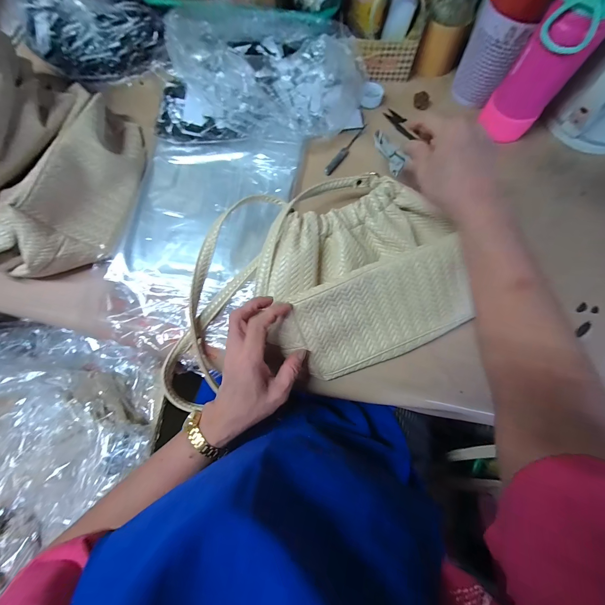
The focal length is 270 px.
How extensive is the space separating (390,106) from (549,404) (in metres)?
0.499

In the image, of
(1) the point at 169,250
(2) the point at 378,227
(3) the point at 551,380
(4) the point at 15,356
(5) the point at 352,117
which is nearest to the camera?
(3) the point at 551,380

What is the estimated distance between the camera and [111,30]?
46.2 centimetres

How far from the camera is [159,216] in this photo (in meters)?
0.419

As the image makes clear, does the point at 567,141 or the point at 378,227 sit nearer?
the point at 378,227

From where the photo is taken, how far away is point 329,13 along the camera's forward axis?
1.408ft

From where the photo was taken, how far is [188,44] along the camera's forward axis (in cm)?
37.9

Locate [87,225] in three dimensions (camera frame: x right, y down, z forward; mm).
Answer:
(-307, -109, 381)

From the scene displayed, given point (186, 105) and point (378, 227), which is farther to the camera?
point (186, 105)

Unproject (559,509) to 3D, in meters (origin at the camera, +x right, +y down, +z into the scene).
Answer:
(0.165, 0.133, 0.171)

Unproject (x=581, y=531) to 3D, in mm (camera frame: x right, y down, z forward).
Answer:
(165, 135, 157)

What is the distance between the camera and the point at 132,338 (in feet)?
1.226

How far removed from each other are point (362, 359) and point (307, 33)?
20.74 inches

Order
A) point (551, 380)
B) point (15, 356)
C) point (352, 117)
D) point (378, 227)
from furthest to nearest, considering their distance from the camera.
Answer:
1. point (15, 356)
2. point (352, 117)
3. point (378, 227)
4. point (551, 380)

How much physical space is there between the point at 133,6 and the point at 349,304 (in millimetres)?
636

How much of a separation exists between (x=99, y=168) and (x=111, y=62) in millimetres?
259

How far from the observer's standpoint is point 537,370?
224mm

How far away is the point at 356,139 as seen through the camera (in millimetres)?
453

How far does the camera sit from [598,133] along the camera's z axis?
1.355 feet

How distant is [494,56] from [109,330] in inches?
27.33

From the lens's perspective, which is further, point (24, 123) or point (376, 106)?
point (376, 106)

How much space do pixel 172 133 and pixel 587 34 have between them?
555mm

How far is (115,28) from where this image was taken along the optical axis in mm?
459
